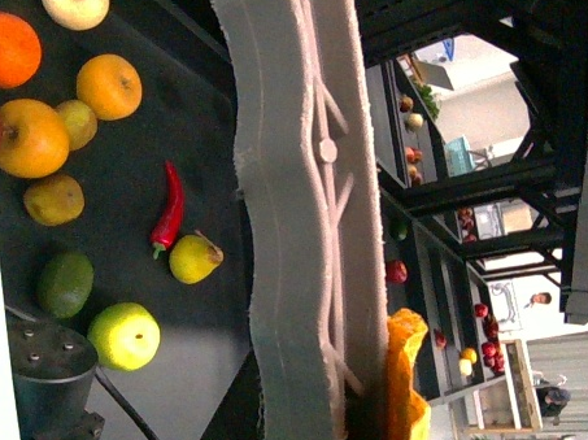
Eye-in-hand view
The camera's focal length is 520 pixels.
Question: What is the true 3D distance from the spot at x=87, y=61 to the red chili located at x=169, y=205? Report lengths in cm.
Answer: 22.1 cm.

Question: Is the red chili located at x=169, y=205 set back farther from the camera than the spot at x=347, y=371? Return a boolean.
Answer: True

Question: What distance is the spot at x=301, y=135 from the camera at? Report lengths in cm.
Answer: 6.9 cm.

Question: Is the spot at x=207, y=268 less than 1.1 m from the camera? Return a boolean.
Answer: True

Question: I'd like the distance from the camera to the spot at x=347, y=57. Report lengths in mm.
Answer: 75 mm.

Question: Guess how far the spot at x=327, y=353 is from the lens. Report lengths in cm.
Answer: 6.6 cm.

